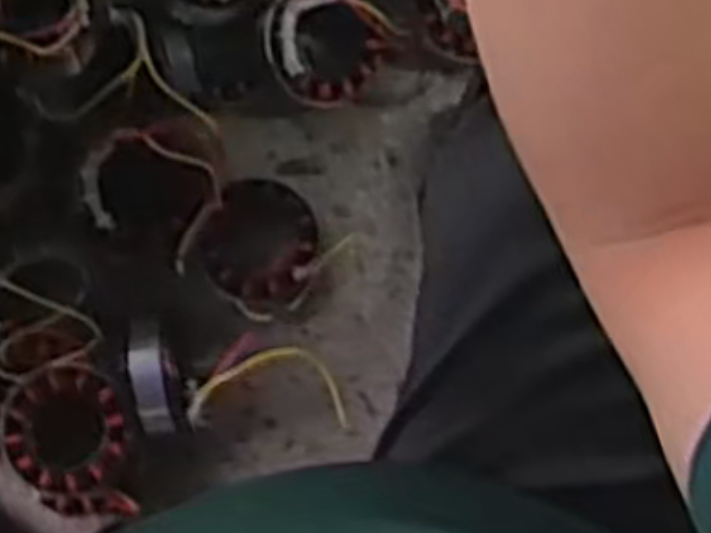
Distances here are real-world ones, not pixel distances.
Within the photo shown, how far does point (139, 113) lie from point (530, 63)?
0.550 m

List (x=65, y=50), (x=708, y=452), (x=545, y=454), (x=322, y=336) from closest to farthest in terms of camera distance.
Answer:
(x=708, y=452) → (x=545, y=454) → (x=65, y=50) → (x=322, y=336)

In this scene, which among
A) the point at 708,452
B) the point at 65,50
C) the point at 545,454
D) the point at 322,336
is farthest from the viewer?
the point at 322,336

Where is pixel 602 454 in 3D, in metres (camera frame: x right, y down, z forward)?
(0.092, 0.070, 0.522)

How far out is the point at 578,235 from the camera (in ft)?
1.425

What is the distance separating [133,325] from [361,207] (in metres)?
0.191

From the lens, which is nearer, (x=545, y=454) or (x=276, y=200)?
(x=545, y=454)

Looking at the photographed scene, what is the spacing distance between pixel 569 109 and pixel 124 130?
54.5 cm

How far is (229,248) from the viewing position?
3.177 feet

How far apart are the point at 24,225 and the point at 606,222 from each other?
1.925 ft

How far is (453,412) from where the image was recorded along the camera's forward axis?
56.0 centimetres

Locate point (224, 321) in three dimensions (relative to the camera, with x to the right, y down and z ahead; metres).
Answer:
(-0.094, 0.040, 0.978)

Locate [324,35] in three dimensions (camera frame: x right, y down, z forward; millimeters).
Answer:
(-23, -166, 983)

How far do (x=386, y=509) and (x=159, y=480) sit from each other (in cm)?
51.0

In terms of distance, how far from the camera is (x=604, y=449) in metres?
0.521

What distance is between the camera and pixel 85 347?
0.953m

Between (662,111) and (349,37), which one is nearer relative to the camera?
(662,111)

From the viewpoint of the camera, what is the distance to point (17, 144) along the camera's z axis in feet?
2.987

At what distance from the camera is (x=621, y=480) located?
520mm

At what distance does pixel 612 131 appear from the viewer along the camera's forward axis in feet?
1.306

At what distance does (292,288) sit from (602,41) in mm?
603

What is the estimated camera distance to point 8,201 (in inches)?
36.03
